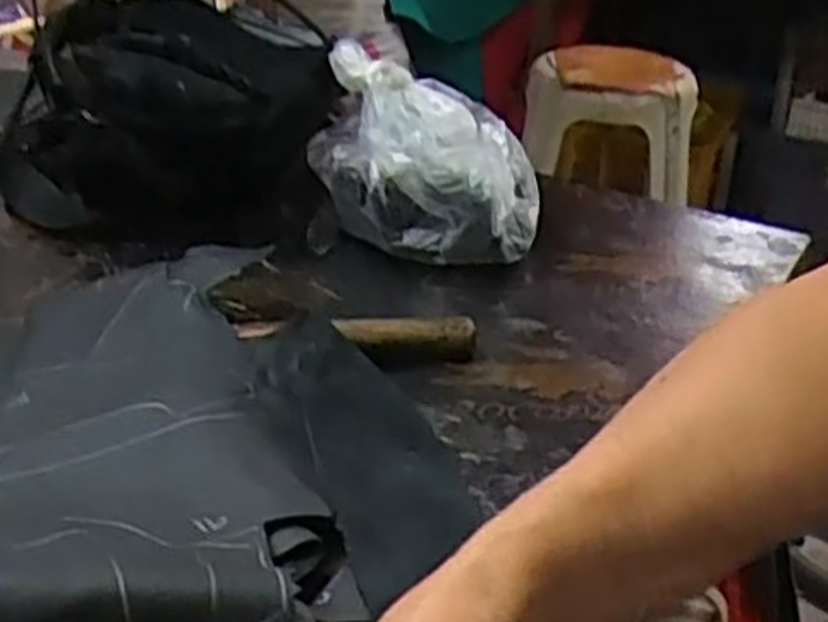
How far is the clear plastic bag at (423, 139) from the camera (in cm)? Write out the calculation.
Edges: (312, 137), (533, 245)
Actual size ≈ 17.1 cm
Size in the image = √((533 - 312)² + (245 - 137)²) = 246 px
Focal length ≈ 1060 px
Depth = focal length × actual size / size in the image = 1060 × 17.1 / 246 = 73.7 cm
